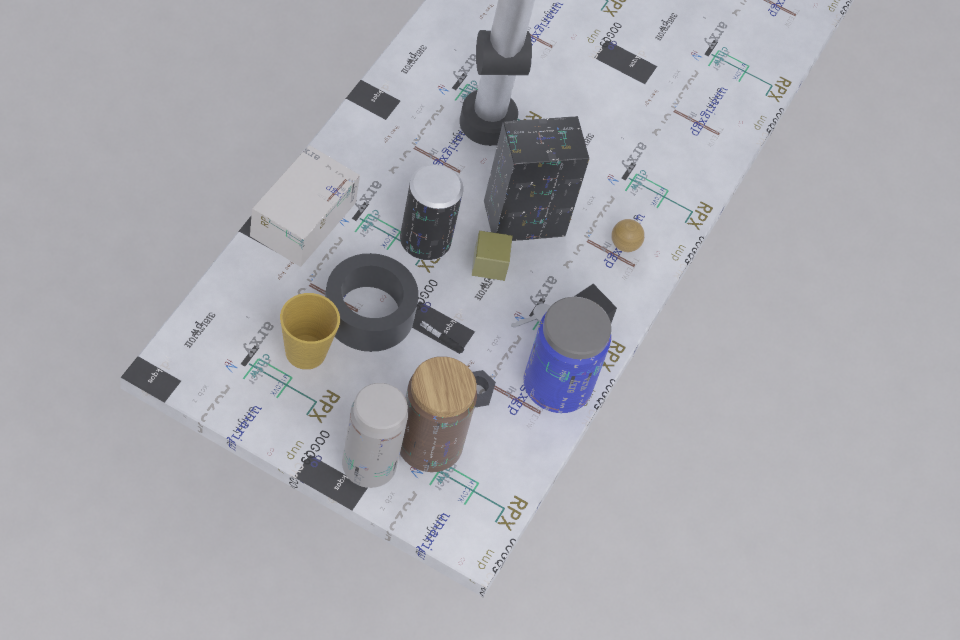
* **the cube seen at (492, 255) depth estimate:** 2.46 m
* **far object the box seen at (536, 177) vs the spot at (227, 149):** the spot at (227, 149)
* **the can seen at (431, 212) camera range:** 2.41 m
